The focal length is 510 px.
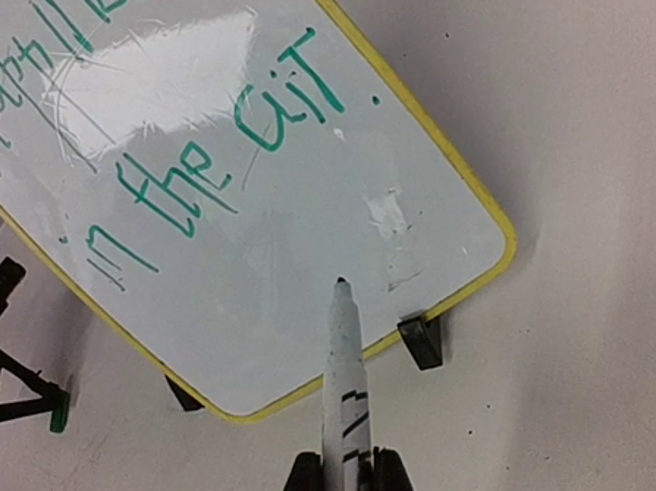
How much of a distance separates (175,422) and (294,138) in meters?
0.230

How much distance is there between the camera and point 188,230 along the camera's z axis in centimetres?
24.2

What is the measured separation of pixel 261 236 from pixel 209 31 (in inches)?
3.86

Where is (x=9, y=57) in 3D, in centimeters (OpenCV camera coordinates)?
(-15.8, -9.0, 20.4)

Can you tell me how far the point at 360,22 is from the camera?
47.0 centimetres

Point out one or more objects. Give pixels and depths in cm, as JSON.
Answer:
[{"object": "slim white marker", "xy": [342, 390], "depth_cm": 10.8}, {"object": "uncapped marker", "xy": [341, 361], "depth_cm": 11.6}]

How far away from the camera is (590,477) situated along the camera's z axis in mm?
202

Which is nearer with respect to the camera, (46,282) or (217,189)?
(217,189)

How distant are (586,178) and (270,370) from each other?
22.0 centimetres

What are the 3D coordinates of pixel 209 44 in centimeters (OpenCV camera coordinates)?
(-5.1, -8.5, 19.9)

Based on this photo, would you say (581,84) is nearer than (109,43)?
No

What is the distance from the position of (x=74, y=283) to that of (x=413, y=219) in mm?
193

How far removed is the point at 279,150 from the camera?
22.0cm

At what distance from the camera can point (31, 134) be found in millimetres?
223

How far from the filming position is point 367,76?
203mm

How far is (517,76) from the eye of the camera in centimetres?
34.2

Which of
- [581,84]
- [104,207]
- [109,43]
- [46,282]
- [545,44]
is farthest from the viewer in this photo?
[46,282]

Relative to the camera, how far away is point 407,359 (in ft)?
0.922
